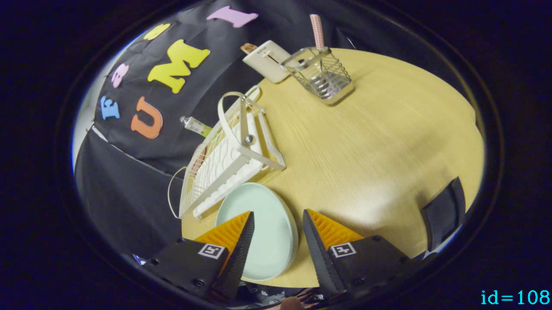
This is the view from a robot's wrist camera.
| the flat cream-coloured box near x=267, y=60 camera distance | 12.9 in |
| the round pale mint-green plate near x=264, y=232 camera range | 6.7 in |
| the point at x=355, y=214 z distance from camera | 4.3 in |
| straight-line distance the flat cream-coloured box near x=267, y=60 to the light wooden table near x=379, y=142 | 16.4 in |
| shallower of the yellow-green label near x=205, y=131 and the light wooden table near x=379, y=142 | the light wooden table |
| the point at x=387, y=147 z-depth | 4.7 in |
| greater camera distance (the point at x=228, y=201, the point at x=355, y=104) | the point at x=228, y=201 |
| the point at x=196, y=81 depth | 21.5 in |
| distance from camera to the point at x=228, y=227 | 3.9 in |
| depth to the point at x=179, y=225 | 25.4 in |
